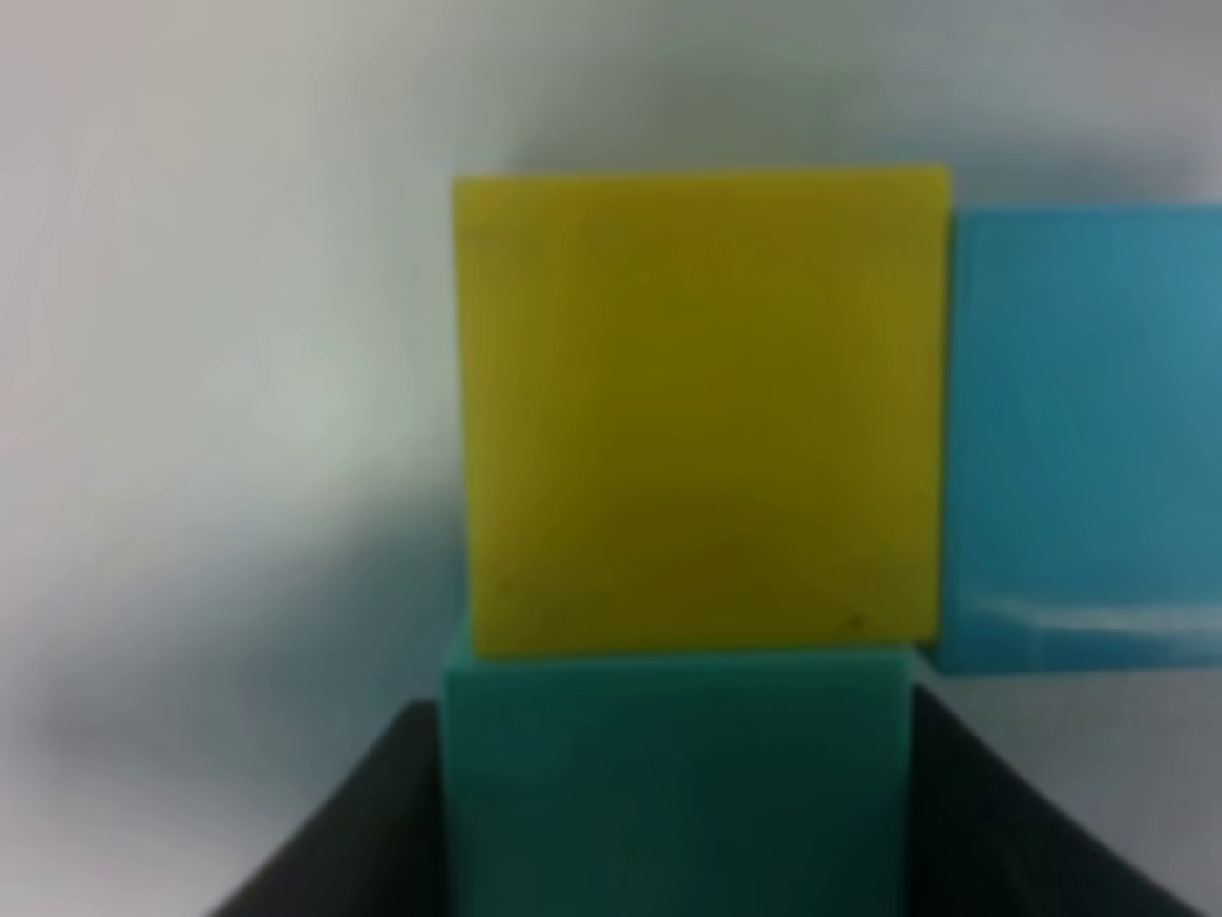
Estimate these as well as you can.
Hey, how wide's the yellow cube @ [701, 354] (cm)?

I'd say 4.2 cm.

